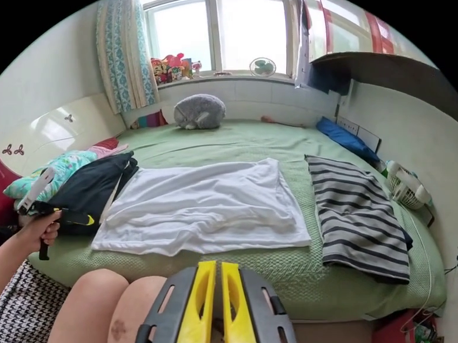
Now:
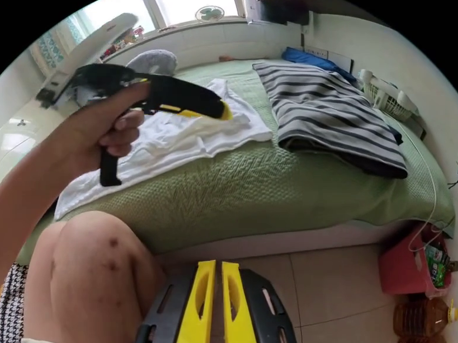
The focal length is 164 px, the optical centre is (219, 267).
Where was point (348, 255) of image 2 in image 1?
[346, 329]
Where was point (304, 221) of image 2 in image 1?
[323, 316]
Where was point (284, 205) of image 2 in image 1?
[312, 305]
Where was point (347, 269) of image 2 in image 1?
[343, 342]
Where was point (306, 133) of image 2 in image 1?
[344, 257]
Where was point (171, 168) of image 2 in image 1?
[232, 256]
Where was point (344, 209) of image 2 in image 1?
[353, 309]
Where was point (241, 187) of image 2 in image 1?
[285, 287]
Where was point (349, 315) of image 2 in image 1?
out of view
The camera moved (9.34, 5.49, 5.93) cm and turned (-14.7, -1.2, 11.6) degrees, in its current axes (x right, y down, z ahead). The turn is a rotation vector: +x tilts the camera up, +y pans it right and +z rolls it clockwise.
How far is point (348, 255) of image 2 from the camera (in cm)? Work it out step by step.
In image 1: (346, 329)
Lens distortion: too large to triangulate
Depth by eye ≈ 55.8 cm
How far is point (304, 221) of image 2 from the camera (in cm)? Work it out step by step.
In image 1: (323, 316)
Lens distortion: too large to triangulate
Depth by eye ≈ 24.5 cm
